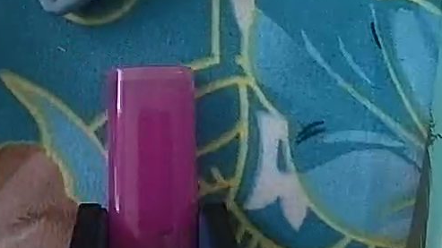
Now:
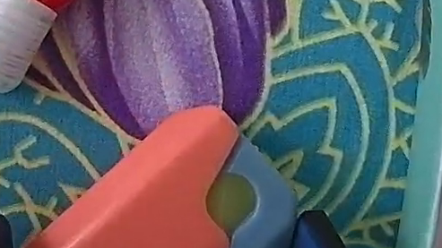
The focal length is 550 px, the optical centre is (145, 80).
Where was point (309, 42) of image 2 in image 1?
out of view
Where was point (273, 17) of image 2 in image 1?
out of view
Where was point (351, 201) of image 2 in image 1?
out of view
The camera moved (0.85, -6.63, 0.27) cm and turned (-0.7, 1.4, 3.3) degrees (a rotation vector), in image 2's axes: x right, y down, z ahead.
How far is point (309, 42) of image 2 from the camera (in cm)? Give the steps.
In image 1: out of view, so can't triangulate
Estimated depth ≈ 13.2 cm
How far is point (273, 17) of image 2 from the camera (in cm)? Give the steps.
In image 1: out of view, so can't triangulate
Estimated depth ≈ 13.3 cm
